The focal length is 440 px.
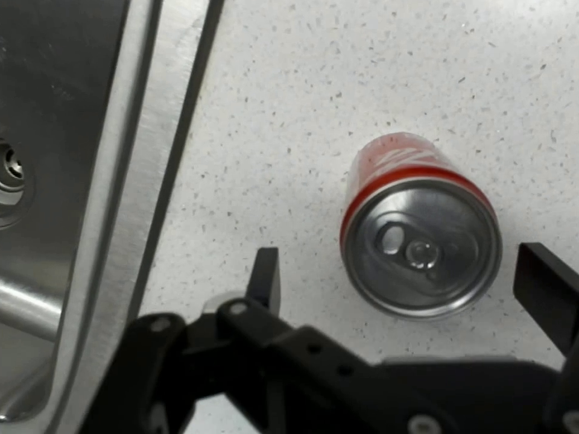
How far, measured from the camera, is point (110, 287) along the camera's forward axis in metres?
0.290

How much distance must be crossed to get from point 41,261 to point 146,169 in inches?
10.39

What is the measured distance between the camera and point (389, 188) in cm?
15.2

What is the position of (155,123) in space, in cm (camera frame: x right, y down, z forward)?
(-7.5, -5.3, 25.4)

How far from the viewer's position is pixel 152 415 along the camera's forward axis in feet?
0.278

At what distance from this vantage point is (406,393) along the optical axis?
0.076 meters

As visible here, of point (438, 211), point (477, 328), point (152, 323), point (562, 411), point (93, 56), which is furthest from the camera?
point (93, 56)

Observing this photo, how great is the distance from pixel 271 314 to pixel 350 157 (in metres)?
0.156

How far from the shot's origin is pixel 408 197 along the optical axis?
15.2 centimetres

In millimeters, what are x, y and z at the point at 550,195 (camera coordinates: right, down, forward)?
(147, -12, 242)

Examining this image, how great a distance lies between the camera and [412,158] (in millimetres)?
167

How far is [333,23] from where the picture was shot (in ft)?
0.756

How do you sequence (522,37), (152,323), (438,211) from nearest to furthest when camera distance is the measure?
(152,323)
(438,211)
(522,37)

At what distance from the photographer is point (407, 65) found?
23.2 centimetres

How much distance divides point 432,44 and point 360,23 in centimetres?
3.9

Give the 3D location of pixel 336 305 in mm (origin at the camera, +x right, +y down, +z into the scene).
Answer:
(31, 58, 286)

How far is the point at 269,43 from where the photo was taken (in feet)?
0.784

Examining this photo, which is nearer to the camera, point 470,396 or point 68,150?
point 470,396

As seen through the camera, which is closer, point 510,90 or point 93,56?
point 510,90

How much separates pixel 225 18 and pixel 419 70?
0.350 feet

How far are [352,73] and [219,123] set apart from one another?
0.080 meters

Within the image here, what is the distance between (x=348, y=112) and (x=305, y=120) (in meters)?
0.025

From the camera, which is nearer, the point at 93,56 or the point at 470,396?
the point at 470,396
